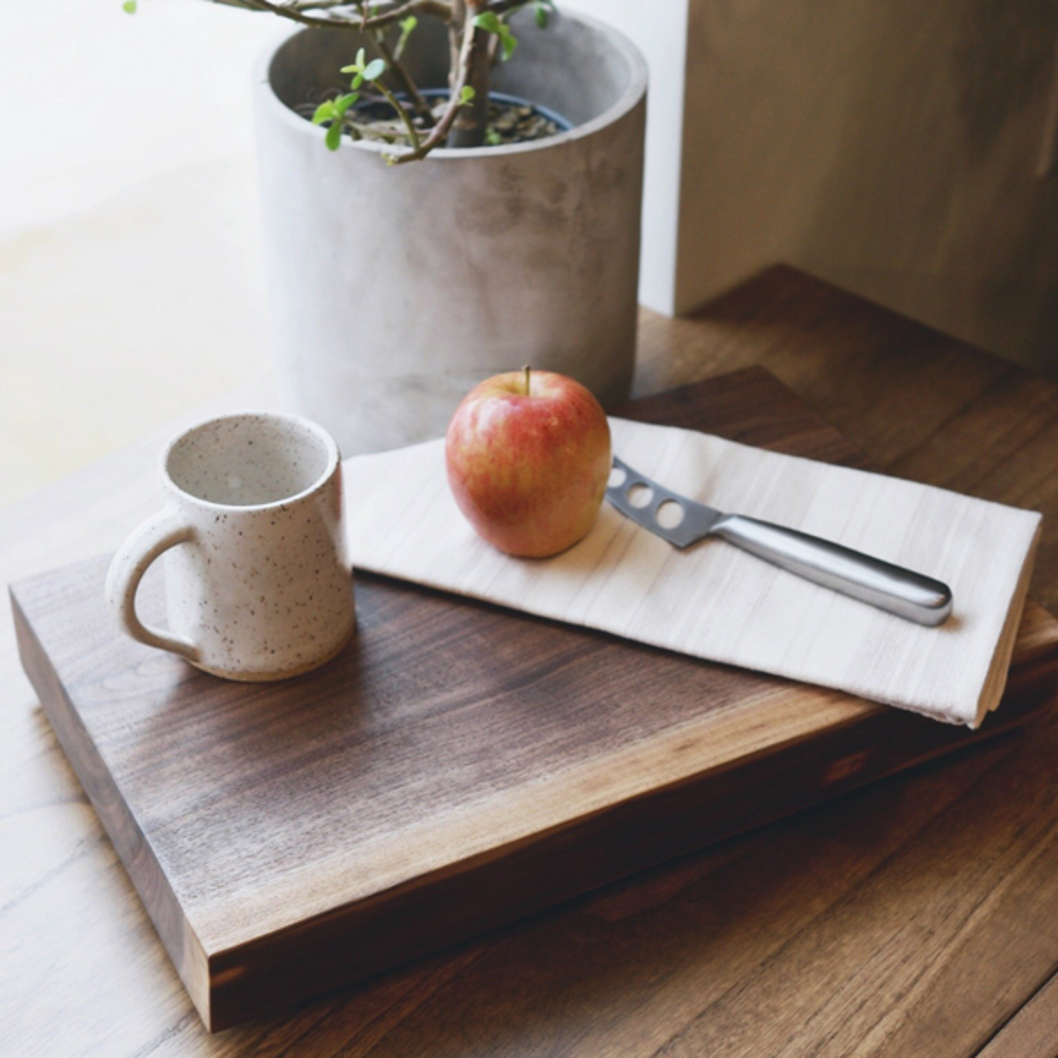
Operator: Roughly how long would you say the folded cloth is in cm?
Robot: 31.6
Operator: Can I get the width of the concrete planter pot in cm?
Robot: 21.9
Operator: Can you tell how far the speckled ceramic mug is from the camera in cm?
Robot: 78.4
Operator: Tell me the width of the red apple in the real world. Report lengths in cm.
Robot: 7.4
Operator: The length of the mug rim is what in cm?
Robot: 7.8
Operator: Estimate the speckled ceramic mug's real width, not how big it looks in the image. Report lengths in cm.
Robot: 9.4
